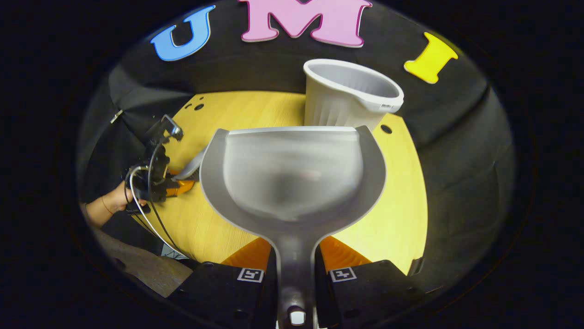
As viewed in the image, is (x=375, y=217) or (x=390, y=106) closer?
(x=390, y=106)

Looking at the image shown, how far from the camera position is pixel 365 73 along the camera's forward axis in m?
0.279

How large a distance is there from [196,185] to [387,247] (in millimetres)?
582

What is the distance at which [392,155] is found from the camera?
43.2 cm

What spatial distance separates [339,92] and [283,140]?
0.450 ft

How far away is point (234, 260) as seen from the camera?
0.265 ft

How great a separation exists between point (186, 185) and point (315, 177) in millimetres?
357

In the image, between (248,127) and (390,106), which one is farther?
(248,127)

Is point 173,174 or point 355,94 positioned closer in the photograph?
point 355,94

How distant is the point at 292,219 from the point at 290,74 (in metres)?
0.515

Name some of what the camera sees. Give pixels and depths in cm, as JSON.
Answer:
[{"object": "rounded scoop", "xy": [292, 178], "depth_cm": 17.0}, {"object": "white ribbed plastic garbage bin", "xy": [347, 97], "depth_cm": 21.0}]

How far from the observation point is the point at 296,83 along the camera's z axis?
48.8 centimetres

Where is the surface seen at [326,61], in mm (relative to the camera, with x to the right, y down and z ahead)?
(88, -301, 286)

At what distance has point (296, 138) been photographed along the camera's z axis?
0.176 m

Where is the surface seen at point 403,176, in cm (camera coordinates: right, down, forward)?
(37.5, 4.2, 39.0)

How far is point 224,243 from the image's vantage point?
290 millimetres

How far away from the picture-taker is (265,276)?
6.5 centimetres

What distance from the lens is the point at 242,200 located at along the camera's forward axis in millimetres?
157
